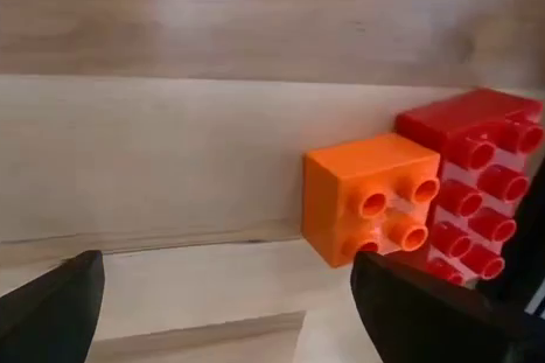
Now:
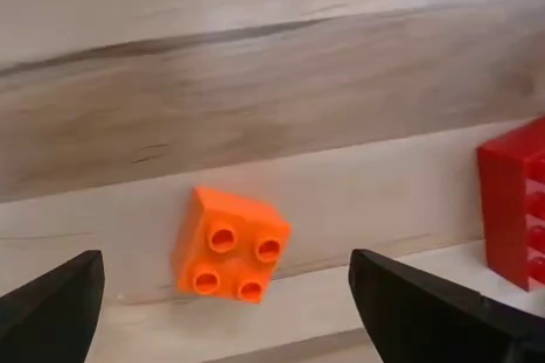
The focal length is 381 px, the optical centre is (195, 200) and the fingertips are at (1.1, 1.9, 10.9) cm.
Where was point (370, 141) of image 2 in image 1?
[267, 80]
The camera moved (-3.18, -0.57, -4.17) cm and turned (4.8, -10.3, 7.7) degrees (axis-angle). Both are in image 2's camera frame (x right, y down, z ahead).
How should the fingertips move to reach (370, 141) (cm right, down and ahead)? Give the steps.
Match in image 1: (267, 80)
Lens distortion: small
With the camera's turn undone = (267, 80) rotated by (-4.8, 10.3, -7.7) degrees = (323, 96)
Disparity in x = 323 - 370 = -47 px
Pixels from centre = 323 - 195 = 128 px
Depth = (focal length * move right - pixels from centre * move ahead) / disparity = (381 * (-3.18) - 128 * (-4.17)) / (-47) = (-1211.58 - (-533.76)) / (-47) = -677.82 / (-47) = 14.4 cm
Right of the camera = (x - centre x) * depth / focal length = (370 - 195) * 14.4 / 381 = 6.6 cm
Down from the camera = (y - centre y) * depth / focal length = (141 - 200) * 14.4 / 381 = -2.2 cm
Offset = (right, down, depth) - fingertips = (6.6, -2.2, 14.4) - (1.1, 1.9, 10.9) = (5.5, -4.1, 3.5) cm
Between the fingers? no
